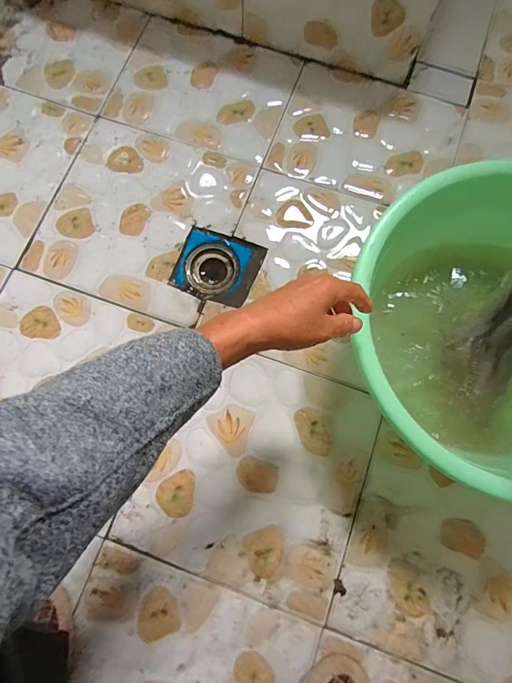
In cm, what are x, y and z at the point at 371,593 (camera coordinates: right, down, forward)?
(14.9, 32.4, 54.2)

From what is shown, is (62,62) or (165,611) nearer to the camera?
(165,611)

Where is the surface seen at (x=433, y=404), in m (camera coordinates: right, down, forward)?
(0.241, 0.085, 0.565)

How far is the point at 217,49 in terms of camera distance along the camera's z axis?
0.737 m

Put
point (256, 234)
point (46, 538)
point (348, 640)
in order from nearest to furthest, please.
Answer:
point (46, 538)
point (348, 640)
point (256, 234)

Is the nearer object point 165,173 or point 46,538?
point 46,538

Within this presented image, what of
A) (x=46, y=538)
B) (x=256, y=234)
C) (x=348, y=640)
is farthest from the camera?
(x=256, y=234)

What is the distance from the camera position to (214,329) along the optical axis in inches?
12.19

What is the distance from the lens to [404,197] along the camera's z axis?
1.633 feet

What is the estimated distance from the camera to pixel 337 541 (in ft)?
1.826

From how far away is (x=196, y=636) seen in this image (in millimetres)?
532

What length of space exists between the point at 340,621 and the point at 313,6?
35.27 inches

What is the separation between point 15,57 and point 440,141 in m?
0.766

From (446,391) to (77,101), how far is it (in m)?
0.766

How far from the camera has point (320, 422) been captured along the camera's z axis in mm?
593

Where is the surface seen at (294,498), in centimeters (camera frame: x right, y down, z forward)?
(5.2, 21.3, 56.9)

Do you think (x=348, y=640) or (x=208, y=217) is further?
(x=208, y=217)

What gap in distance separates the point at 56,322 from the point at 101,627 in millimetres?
419

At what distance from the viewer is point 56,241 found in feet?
2.172

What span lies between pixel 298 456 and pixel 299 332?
1.001ft

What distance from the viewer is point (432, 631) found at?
53.0cm

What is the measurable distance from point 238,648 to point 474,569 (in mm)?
323

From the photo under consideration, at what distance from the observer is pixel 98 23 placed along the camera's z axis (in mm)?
741
